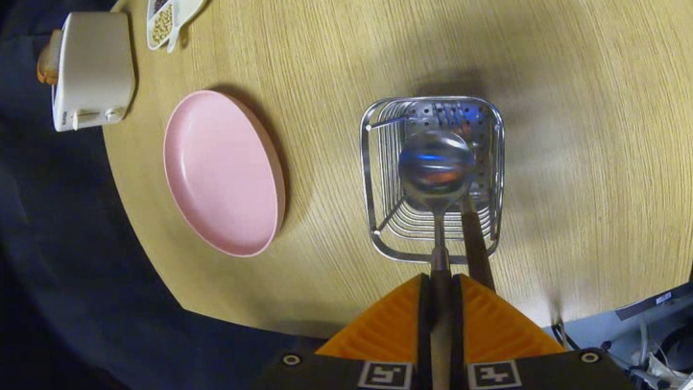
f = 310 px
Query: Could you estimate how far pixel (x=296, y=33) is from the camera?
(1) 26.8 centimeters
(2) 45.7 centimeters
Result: 1
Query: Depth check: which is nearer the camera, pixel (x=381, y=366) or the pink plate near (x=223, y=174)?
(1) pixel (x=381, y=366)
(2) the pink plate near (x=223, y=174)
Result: 1
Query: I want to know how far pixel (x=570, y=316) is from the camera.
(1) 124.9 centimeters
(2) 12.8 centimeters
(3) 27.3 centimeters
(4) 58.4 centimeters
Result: 3
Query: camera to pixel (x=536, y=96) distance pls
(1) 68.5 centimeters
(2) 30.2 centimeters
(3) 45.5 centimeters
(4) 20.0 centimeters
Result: 4
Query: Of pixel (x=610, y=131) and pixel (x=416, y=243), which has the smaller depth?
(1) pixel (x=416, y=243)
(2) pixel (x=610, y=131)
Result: 2
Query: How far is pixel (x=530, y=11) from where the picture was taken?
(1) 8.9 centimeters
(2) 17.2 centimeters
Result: 2
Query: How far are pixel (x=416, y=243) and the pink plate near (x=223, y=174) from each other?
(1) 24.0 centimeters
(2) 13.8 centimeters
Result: 1
